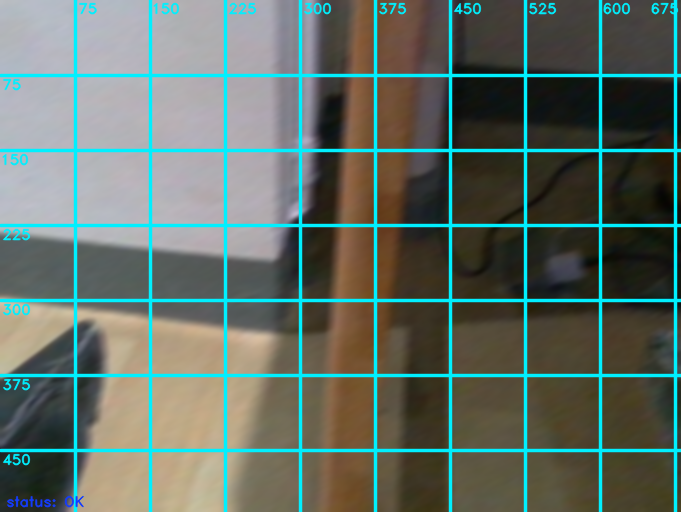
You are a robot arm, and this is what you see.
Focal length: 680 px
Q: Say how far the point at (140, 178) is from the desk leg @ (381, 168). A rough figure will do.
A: 0.45 m
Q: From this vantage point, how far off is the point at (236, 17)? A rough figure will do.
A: 0.64 m
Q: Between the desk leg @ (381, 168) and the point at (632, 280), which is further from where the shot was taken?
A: The point at (632, 280)
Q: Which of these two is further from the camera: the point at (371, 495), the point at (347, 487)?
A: The point at (371, 495)
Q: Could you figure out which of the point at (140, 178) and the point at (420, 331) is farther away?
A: The point at (420, 331)
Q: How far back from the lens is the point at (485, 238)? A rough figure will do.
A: 1.07 m
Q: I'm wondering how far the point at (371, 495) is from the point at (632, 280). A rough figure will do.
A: 0.54 m
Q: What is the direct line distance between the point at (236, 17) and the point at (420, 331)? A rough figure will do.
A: 0.46 m
